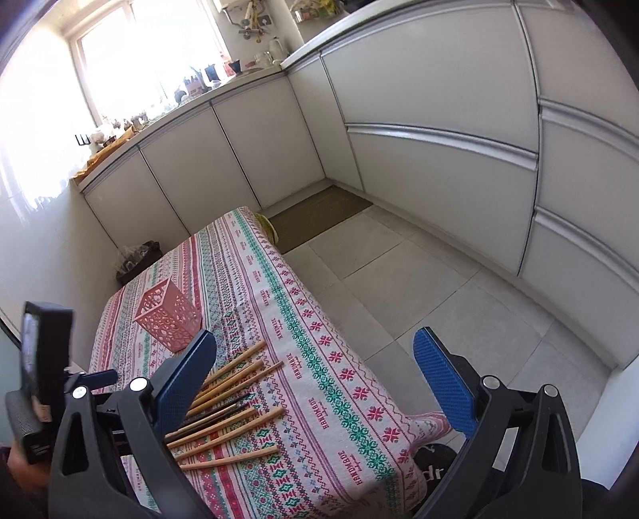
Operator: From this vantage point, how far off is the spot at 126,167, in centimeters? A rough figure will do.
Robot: 84
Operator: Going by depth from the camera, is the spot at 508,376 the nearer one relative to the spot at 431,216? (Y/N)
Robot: Y
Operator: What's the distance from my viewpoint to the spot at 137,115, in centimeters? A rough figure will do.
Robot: 110
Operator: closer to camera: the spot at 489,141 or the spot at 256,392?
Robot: spot at 256,392
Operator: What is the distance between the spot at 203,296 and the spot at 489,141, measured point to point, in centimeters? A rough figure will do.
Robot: 67
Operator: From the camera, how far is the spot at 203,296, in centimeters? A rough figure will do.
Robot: 46
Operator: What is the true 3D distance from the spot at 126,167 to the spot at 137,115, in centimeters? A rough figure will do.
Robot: 69
